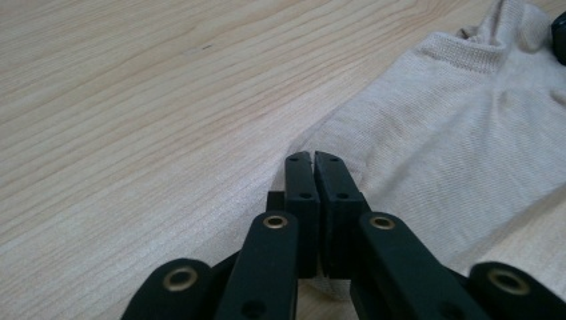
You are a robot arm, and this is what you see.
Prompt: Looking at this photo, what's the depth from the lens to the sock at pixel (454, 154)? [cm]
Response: 10.7 cm

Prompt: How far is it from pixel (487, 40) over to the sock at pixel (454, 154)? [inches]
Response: 4.3 in

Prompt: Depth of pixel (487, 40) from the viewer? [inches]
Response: 6.7 in

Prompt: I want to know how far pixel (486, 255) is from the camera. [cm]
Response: 9.2 cm

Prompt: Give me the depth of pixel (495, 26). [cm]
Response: 17.7 cm

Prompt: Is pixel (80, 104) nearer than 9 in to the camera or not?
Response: Yes

